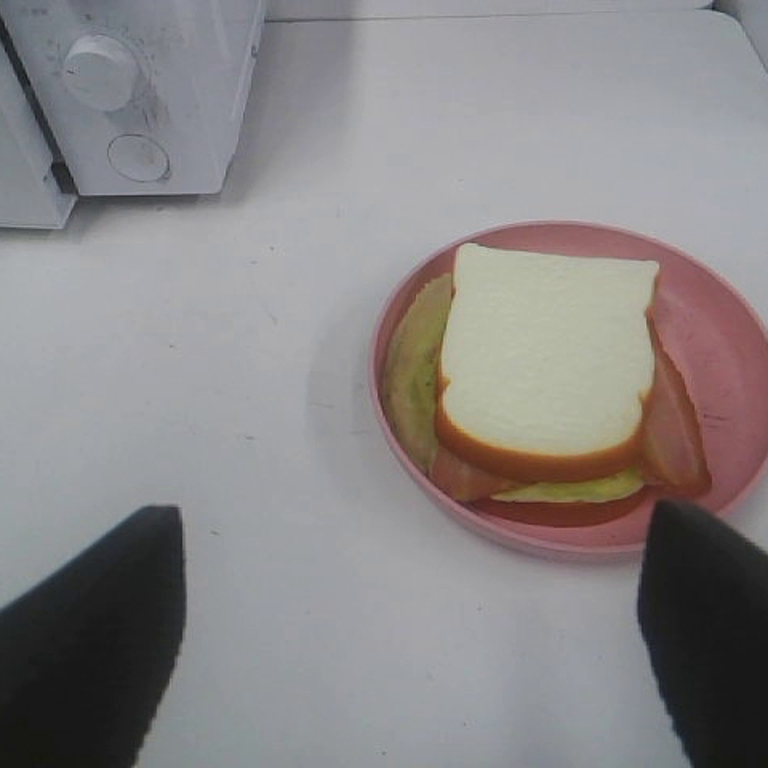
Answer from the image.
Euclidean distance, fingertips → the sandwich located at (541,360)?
10.5 inches
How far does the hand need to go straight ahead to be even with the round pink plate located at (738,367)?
11.4 inches
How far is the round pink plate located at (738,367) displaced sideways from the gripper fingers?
right: 7.0 inches
